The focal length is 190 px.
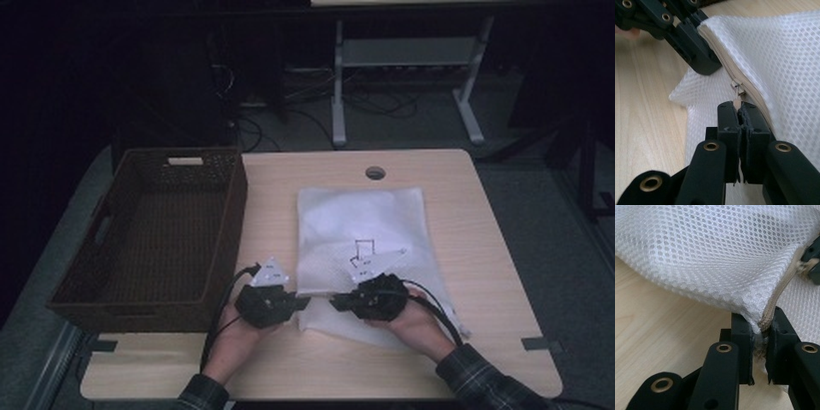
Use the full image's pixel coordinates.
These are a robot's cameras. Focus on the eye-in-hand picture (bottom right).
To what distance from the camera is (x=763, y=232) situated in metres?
0.165

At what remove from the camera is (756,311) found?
0.083 meters

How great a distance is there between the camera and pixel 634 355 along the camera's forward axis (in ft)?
0.446

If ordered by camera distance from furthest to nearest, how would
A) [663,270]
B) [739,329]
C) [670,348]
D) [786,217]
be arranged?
[786,217] > [670,348] > [663,270] > [739,329]

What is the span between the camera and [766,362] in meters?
0.085

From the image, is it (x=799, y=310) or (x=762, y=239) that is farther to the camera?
(x=762, y=239)

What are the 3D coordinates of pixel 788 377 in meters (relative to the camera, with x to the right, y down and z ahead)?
(0.030, 0.030, 0.075)

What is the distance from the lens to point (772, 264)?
9.7 cm

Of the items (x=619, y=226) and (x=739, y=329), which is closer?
(x=739, y=329)

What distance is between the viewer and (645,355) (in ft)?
0.447

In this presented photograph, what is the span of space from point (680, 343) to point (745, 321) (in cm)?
7.2

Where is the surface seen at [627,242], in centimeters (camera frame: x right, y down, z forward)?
(-6.1, -4.5, 13.4)

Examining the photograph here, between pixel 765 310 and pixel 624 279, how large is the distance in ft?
0.445

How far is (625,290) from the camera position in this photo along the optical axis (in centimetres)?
16.4

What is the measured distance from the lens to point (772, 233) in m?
0.165

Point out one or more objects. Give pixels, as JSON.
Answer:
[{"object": "beige zipper tape", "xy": [774, 302]}]
